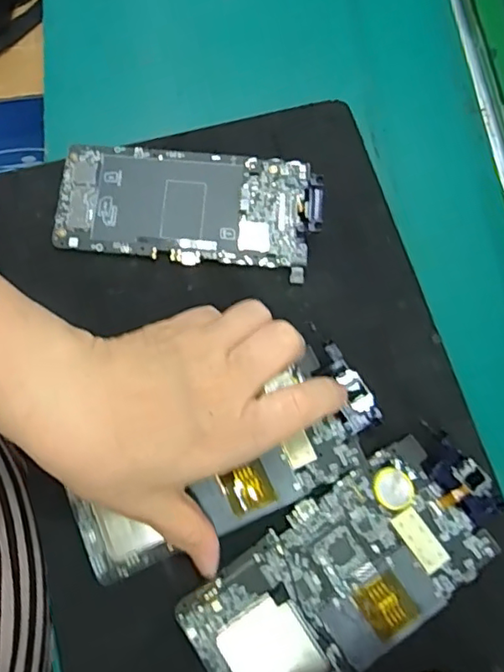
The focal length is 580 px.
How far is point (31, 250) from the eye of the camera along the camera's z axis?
0.346 meters

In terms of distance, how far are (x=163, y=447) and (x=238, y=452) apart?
36 millimetres

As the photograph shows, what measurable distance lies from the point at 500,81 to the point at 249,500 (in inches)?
12.37

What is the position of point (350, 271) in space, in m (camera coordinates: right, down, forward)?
(0.057, -0.044, 0.368)

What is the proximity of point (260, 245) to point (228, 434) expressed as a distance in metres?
0.127

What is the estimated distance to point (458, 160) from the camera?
2.191 feet

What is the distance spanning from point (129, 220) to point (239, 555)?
0.199 meters

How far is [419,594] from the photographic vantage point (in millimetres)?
335

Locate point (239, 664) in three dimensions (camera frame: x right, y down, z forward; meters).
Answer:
(-0.013, 0.186, 0.378)

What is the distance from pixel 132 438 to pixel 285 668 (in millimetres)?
192

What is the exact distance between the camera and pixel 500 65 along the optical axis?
40.0 centimetres

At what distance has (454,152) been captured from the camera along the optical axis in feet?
2.188

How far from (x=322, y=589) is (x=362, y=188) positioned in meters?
0.230

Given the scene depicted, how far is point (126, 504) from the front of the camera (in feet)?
0.929

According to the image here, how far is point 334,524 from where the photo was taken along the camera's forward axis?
0.340 m

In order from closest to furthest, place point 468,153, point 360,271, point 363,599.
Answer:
point 363,599
point 360,271
point 468,153

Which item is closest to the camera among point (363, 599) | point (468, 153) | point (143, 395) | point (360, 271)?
point (143, 395)

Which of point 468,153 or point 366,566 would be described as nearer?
point 366,566

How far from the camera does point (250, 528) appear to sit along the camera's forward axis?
33.3cm

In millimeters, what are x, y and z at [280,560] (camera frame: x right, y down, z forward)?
(11, 112, 334)

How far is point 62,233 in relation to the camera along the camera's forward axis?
34.8 cm

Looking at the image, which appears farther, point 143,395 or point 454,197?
point 454,197
